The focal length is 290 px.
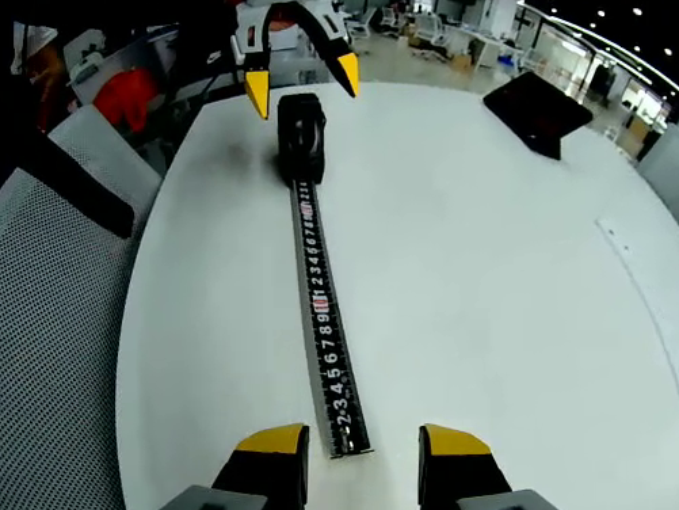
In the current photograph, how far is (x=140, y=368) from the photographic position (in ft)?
0.555

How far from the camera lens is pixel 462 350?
0.589 ft

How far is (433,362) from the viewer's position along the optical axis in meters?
0.175

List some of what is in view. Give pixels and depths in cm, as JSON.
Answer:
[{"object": "blade", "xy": [330, 347], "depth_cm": 17.3}]

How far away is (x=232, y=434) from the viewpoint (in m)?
0.147

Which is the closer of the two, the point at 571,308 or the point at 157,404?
the point at 157,404

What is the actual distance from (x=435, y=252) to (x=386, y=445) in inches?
6.07

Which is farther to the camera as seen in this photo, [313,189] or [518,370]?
[313,189]

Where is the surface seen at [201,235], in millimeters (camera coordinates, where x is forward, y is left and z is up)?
(244, 128, 20)

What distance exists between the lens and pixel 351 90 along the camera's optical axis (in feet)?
0.830

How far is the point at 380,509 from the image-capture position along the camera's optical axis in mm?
119

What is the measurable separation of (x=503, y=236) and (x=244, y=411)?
0.263 m

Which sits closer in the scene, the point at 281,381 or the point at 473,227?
the point at 281,381

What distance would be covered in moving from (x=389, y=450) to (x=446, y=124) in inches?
16.18

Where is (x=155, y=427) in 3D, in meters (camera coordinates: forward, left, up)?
(0.144, 0.134, -0.115)

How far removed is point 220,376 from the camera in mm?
170

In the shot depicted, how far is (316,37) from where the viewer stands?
23.6 cm

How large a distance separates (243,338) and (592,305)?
1.031 ft
